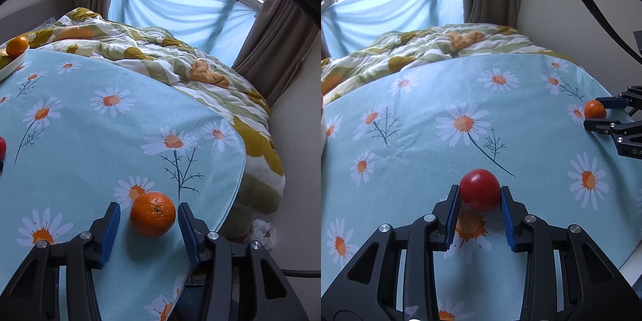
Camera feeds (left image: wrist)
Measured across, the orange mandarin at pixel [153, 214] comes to 3.4 cm.
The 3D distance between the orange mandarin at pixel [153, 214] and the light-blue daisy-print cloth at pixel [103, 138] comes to 9.7 cm.
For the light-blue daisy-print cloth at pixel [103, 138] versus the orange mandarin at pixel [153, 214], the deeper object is the light-blue daisy-print cloth.
